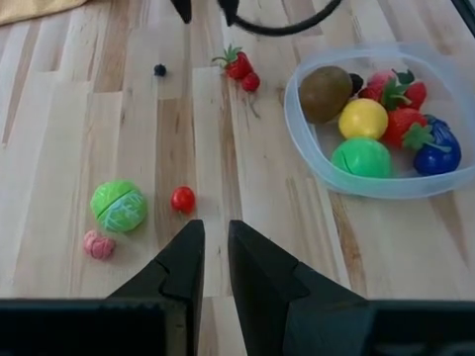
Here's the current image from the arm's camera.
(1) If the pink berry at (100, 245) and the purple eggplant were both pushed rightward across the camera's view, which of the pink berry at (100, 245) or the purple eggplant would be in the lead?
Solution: The purple eggplant.
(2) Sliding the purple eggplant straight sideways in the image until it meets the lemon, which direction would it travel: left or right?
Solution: Left.
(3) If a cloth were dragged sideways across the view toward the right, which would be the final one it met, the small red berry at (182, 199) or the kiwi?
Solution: The kiwi.
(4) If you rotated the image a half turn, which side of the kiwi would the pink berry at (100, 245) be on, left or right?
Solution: Right.
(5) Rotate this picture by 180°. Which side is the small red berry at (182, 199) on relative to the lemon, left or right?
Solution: Right.
